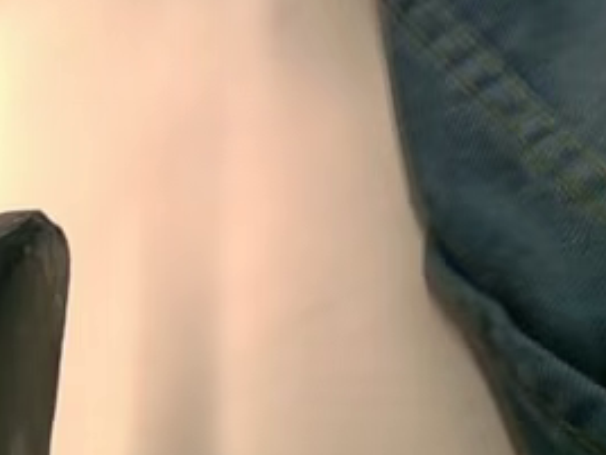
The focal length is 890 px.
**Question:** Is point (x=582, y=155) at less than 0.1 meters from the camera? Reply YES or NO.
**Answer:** NO.

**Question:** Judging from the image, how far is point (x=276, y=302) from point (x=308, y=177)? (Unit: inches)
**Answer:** 1.3

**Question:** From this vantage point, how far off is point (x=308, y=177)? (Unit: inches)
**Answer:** 8.3

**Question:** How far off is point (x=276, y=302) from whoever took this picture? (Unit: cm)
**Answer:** 19.9

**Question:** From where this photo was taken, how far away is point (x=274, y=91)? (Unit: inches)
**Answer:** 8.9

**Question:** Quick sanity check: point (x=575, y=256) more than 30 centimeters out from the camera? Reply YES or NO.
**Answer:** NO.

